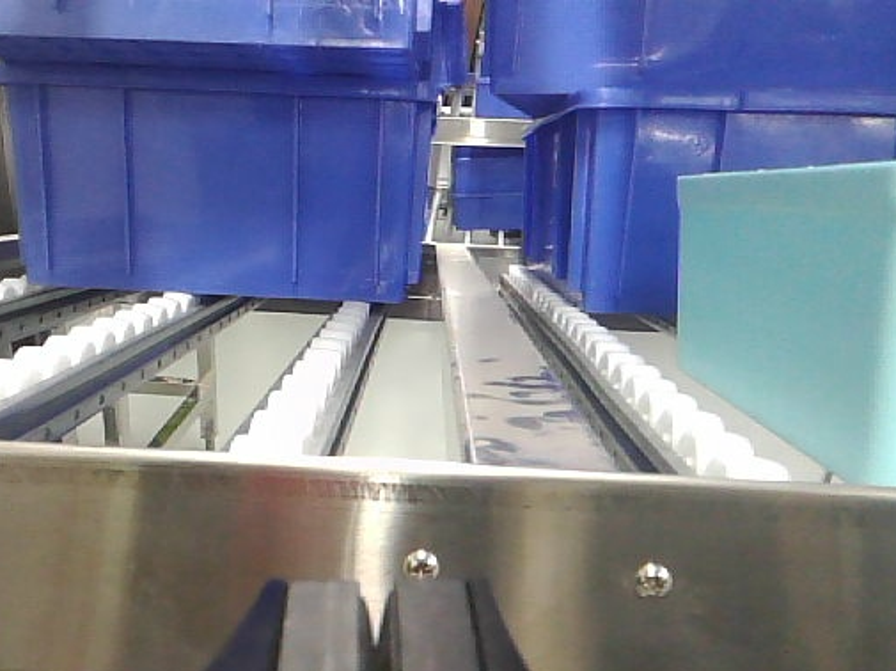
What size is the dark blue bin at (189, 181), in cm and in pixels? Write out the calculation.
Real span ~ 32.0 cm
Edge pixels: (17, 173), (425, 193)
Span in the image = sqrt((425 - 17)**2 + (193 - 173)**2) = 408 px
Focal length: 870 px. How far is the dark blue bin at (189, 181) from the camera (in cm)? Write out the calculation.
Depth = focal length * real span / span in the image = 870 * 32.0 / 408 = 68.2 cm
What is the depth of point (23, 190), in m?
0.694
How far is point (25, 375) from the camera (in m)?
0.420
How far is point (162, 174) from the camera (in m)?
0.683
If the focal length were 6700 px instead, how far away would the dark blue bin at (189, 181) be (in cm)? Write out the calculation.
Depth = focal length * real span / span in the image = 6700 * 32.0 / 408 = 525.5 cm
